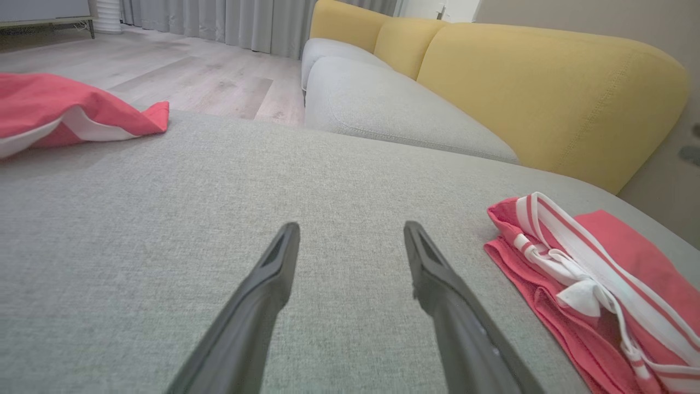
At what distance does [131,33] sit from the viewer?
96.31 inches

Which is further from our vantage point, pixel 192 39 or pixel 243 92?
pixel 192 39

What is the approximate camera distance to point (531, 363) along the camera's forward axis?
16.7 cm

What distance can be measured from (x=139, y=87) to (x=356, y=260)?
1.789m

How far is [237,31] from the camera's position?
3007 millimetres

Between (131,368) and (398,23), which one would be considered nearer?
(131,368)

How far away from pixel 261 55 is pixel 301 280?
11.202 feet

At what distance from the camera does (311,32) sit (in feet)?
8.175

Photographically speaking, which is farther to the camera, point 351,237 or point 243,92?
point 243,92

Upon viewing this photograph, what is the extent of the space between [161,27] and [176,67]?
169.4 cm

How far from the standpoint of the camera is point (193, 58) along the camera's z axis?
217.2 cm

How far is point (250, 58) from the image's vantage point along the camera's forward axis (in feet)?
8.742

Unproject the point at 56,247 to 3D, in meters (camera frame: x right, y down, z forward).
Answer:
(-0.176, 0.023, 0.152)

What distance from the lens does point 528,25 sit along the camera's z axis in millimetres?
1221

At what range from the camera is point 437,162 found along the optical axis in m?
0.392

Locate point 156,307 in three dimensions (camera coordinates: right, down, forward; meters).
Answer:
(-0.104, 0.053, 0.141)

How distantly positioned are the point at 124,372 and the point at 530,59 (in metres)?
1.091

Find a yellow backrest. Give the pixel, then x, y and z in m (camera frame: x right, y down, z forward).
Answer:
[547, 93], at (0.555, -0.325, 0.729)
